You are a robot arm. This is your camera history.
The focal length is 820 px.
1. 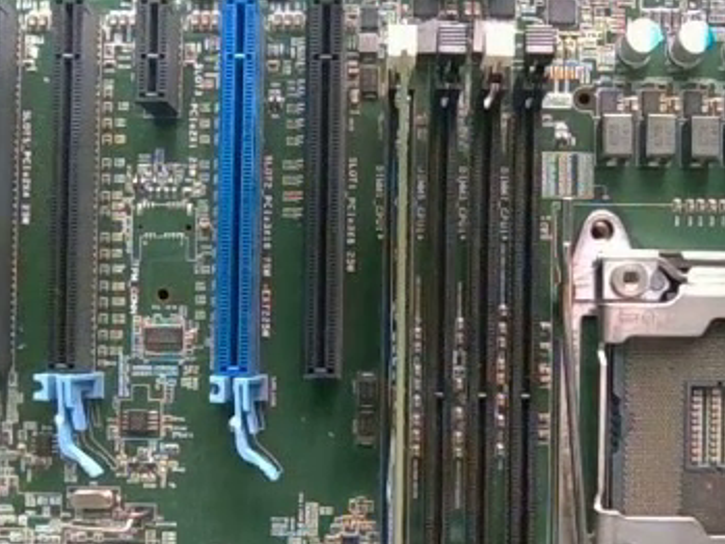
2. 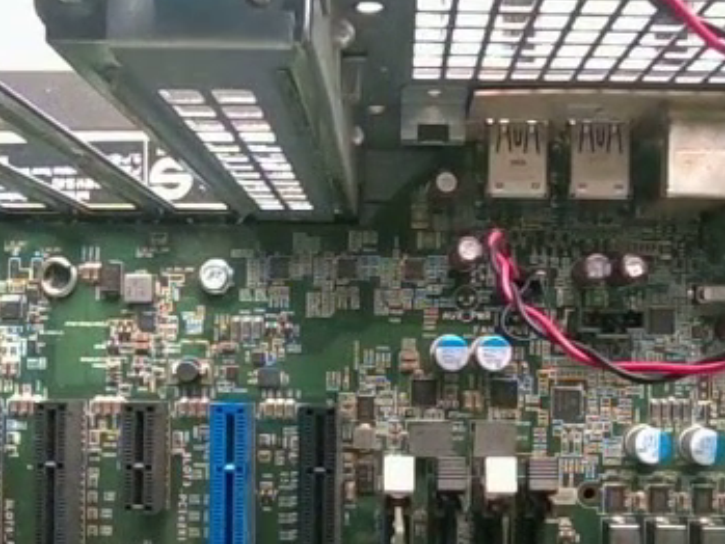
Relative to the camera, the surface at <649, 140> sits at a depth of 177 mm.
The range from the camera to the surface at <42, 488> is 183 mm.
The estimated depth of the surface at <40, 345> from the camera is 196 mm.
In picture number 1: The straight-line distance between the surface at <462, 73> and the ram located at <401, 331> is 63 mm.
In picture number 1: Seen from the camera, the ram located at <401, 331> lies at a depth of 198 mm.
